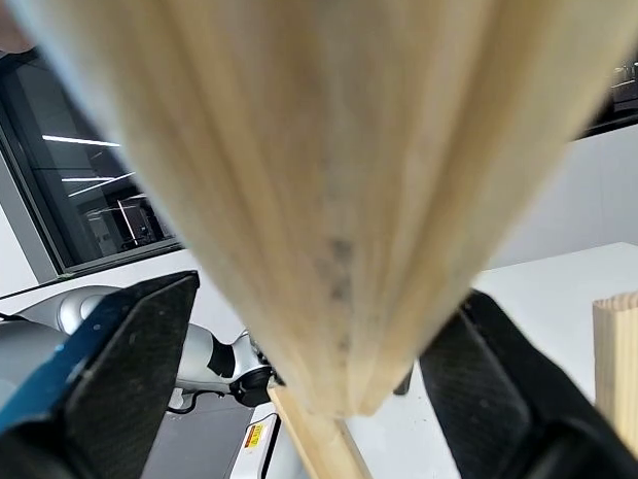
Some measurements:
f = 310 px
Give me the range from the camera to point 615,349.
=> Roughly 14.7 centimetres.
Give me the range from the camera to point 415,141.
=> Roughly 4.3 centimetres.
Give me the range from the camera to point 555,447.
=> Roughly 4.6 centimetres.
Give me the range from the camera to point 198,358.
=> Roughly 34.0 centimetres.
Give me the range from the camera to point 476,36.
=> Roughly 4.1 centimetres.
